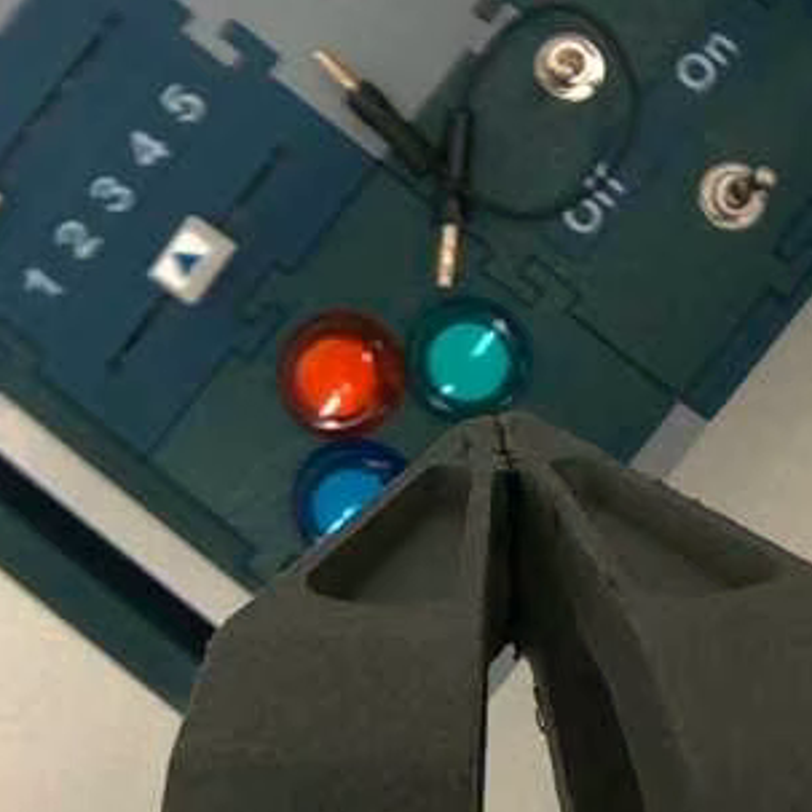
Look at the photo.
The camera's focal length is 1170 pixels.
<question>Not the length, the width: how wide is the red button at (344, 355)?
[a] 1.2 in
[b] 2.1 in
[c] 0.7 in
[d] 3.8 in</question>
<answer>[a]</answer>
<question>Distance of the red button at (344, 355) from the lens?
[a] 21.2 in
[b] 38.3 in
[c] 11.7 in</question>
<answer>[c]</answer>
